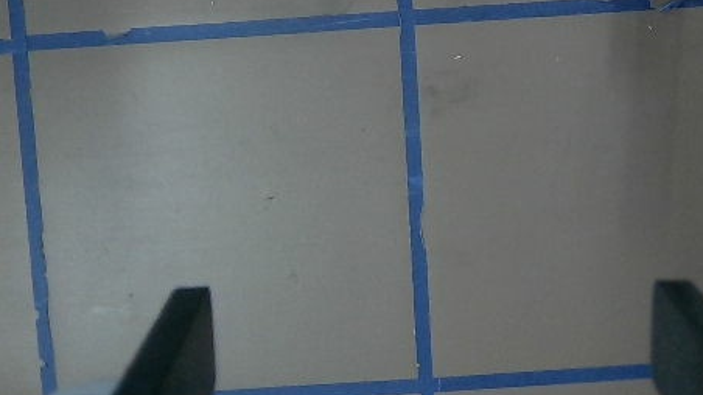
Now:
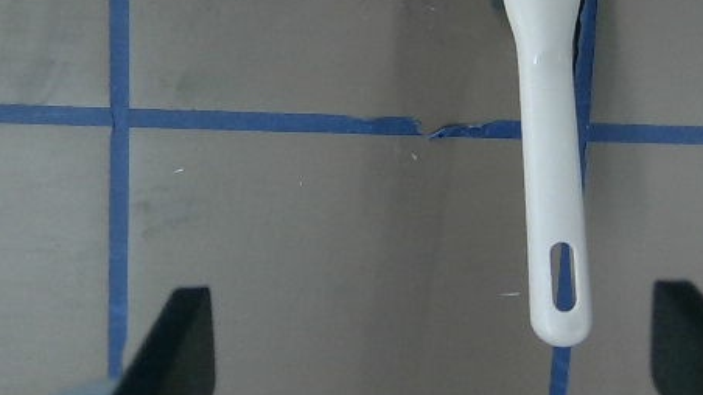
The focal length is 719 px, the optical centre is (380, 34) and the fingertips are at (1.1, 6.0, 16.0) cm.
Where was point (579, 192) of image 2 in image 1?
out of view
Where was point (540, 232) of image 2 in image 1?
out of view
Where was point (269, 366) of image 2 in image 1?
[544, 218]
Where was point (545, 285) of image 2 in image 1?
out of view
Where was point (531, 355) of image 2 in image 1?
out of view
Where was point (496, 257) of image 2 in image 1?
out of view
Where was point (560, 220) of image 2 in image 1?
out of view
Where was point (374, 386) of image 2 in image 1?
[633, 227]
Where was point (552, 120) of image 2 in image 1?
out of view
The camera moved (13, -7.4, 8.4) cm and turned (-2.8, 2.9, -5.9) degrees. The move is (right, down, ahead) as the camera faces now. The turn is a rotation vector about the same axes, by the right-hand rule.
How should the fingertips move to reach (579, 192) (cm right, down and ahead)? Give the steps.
Match in image 1: out of view, so can't triangulate
Depth by eye ≈ 30.8 cm
Right of the camera = (x - centre x) × depth / focal length = (579 - 380) × 30.8 / 719 = 8.5 cm
Down from the camera = (y - centre y) × depth / focal length = (192 - 34) × 30.8 / 719 = 6.8 cm
Offset = (right, down, depth) - fingertips = (8.5, 6.8, 30.8) - (1.1, 6.0, 16.0) = (7.4, 0.8, 14.8) cm
Between the fingers? no
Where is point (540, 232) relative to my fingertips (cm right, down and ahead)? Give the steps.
Match in image 1: out of view, so can't triangulate
Depth by eye ≈ 30.4 cm
Right of the camera = (x - centre x) × depth / focal length = (540 - 380) × 30.4 / 719 = 6.8 cm
Down from the camera = (y - centre y) × depth / focal length = (232 - 34) × 30.4 / 719 = 8.4 cm
Offset = (right, down, depth) - fingertips = (6.8, 8.4, 30.4) - (1.1, 6.0, 16.0) = (5.7, 2.4, 14.4) cm
Between the fingers? no
